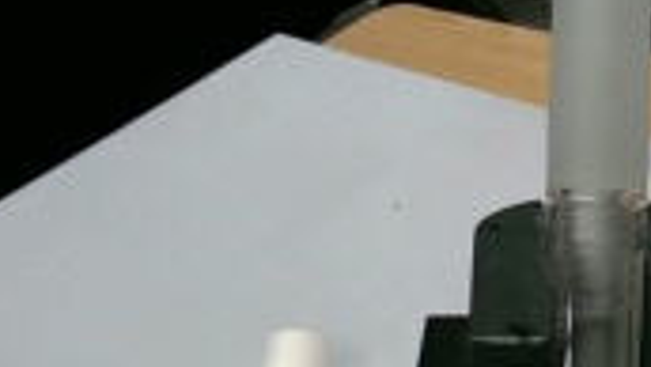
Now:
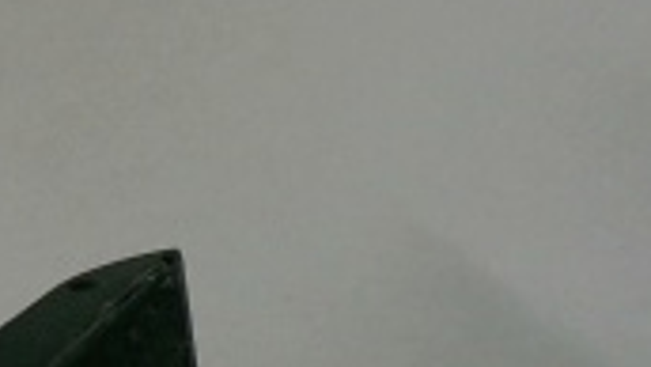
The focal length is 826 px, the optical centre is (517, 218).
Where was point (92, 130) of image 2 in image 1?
out of view
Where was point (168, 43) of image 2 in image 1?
out of view
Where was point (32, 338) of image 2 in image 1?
on the gripper
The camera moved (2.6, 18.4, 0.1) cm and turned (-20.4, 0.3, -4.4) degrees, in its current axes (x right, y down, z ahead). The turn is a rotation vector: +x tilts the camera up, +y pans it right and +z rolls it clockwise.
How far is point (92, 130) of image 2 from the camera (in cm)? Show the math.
In image 1: out of view, so can't triangulate
Depth ≈ 16.9 cm
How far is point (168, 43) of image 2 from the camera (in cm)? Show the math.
In image 1: out of view, so can't triangulate
Depth ≈ 18.0 cm
